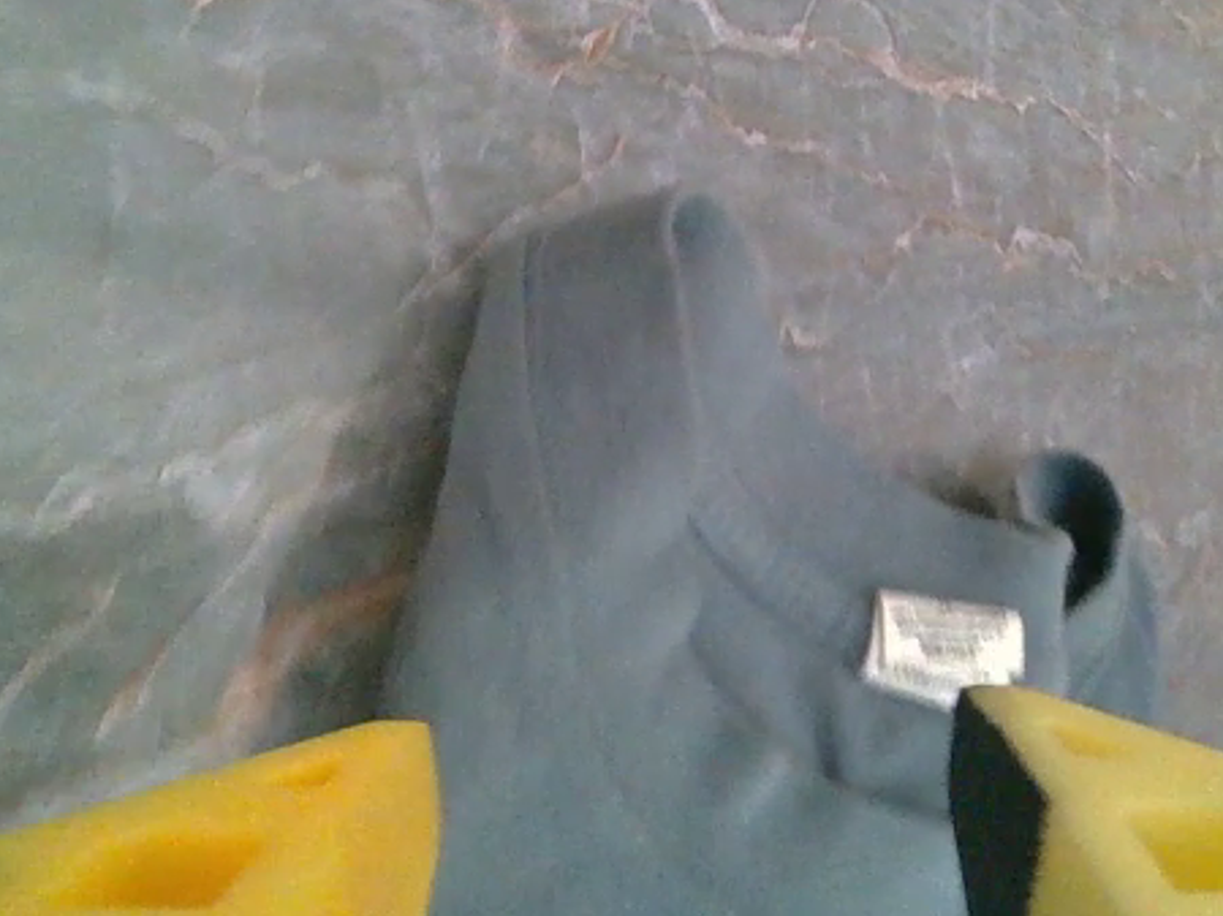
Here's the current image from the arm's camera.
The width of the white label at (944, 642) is 0.018 meters.
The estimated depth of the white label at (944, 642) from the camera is 0.189 meters.
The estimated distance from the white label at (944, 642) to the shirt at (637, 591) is 0.060 meters.
